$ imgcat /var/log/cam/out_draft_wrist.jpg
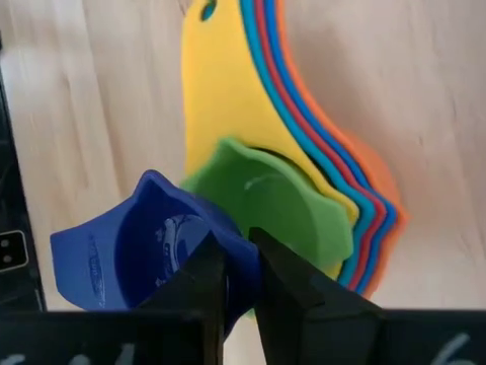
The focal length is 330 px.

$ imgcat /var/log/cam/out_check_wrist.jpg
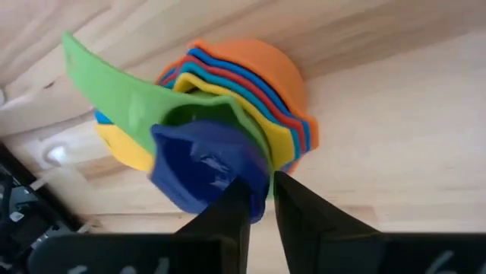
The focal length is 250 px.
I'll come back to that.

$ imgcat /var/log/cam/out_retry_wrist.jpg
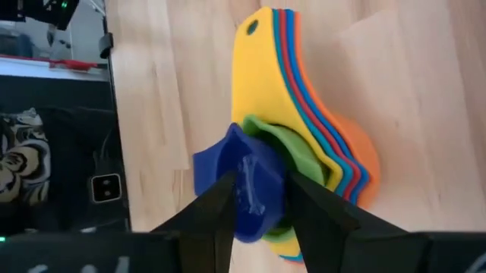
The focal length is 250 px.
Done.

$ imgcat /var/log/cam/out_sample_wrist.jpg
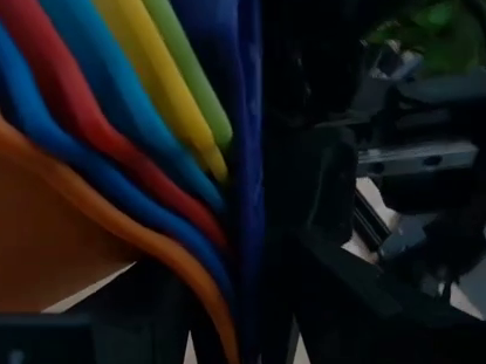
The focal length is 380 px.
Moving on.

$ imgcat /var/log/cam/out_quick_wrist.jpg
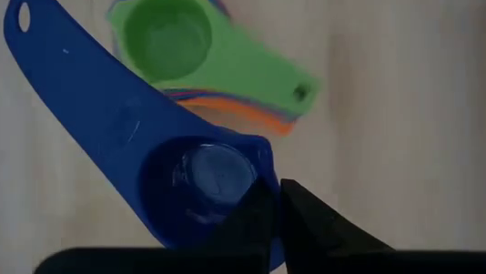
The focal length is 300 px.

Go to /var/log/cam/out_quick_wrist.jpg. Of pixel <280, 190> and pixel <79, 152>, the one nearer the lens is pixel <280, 190>.
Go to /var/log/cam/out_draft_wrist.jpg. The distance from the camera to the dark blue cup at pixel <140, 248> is 11.2 centimetres.
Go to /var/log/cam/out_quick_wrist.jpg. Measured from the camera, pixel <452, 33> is 24.8 centimetres away.
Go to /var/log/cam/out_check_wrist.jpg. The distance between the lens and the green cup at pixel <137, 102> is 11.7 centimetres.
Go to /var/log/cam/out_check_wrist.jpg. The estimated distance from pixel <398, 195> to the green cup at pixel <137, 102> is 18.5 centimetres.
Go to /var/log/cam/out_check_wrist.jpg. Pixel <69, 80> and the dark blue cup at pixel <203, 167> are 20.4 centimetres apart.
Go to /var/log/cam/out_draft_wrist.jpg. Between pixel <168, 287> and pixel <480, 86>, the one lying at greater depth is pixel <480, 86>.
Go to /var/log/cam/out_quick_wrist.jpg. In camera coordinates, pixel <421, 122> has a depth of 25.0 centimetres.
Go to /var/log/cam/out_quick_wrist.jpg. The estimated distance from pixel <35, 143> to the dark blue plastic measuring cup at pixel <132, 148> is 21.9 centimetres.
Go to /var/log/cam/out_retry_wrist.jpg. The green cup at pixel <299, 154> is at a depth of 10.9 centimetres.
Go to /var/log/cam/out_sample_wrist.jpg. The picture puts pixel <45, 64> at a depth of 6.3 centimetres.
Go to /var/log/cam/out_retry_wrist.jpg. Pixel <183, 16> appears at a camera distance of 28.8 centimetres.
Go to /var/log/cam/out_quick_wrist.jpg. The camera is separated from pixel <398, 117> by 25.1 centimetres.
